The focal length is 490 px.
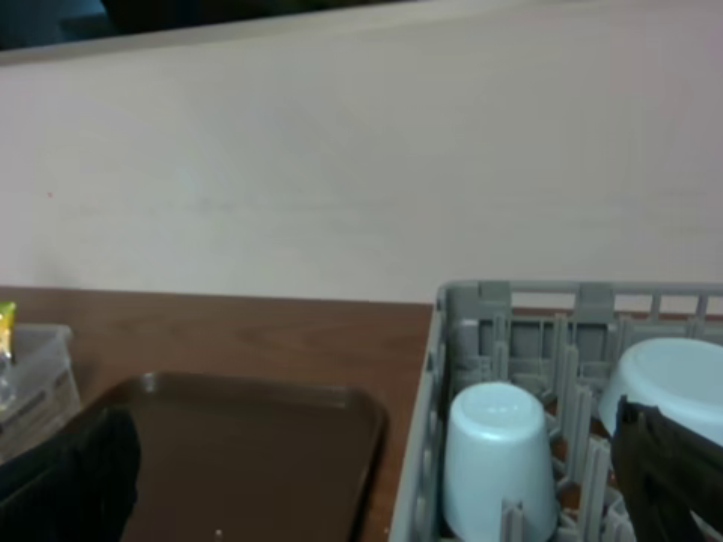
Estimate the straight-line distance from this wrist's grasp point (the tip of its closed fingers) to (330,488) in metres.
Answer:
0.32

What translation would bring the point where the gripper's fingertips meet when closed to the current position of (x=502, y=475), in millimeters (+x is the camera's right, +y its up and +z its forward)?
(81, -84, 187)

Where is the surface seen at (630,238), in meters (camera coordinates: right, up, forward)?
(0.315, 0.038, 0.567)

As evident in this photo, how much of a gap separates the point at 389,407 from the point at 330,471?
9.5 centimetres

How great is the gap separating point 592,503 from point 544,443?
0.178ft

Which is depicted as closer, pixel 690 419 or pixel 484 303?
pixel 690 419

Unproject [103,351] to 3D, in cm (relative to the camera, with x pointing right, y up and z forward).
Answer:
(-33.1, -10.3, 62.6)

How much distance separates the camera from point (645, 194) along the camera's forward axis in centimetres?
54.6

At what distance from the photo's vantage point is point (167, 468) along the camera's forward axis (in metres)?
0.42

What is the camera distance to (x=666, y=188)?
538 millimetres

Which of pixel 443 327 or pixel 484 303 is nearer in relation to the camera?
pixel 443 327

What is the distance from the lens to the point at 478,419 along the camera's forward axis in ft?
0.96

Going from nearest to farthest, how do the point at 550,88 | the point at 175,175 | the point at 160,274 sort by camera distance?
the point at 550,88
the point at 175,175
the point at 160,274

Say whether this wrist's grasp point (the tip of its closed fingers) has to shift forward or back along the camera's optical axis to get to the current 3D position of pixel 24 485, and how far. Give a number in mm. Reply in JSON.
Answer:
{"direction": "back", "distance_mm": 29}

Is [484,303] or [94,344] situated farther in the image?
[94,344]

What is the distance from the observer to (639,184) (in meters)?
0.54

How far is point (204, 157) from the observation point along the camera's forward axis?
2.209 ft

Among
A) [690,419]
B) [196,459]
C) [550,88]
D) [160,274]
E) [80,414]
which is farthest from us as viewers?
[160,274]

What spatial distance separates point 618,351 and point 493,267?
19.8 centimetres

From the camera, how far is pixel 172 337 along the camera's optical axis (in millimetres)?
643

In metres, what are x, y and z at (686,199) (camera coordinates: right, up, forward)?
(0.362, 0.080, 0.537)

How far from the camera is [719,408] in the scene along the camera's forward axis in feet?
0.98

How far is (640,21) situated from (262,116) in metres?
0.44

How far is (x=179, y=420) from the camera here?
481 mm

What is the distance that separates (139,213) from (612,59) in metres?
0.66

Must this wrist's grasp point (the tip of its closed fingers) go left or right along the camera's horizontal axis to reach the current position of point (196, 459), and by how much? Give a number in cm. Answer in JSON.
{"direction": "left", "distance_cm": 14.5}

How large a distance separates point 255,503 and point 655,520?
1.158 feet
